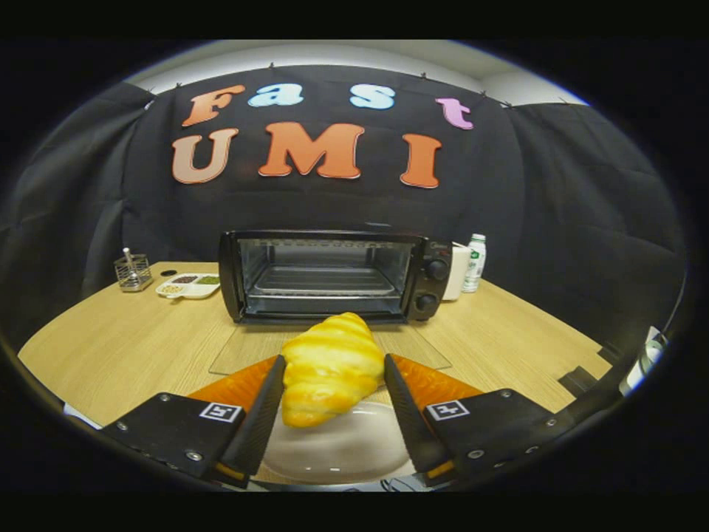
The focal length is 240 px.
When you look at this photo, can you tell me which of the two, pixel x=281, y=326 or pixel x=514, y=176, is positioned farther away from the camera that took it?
Pixel x=514, y=176
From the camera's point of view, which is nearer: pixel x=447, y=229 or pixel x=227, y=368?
Pixel x=227, y=368
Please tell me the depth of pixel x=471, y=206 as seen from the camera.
Around 90.5 cm
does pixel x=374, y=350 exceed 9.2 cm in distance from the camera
Yes
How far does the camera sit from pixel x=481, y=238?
Around 57.0 cm
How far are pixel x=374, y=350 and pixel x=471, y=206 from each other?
Around 96.3 cm
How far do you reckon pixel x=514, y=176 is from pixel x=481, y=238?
Around 61.2 cm
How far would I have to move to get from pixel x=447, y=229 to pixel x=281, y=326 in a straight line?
Around 79.7 cm
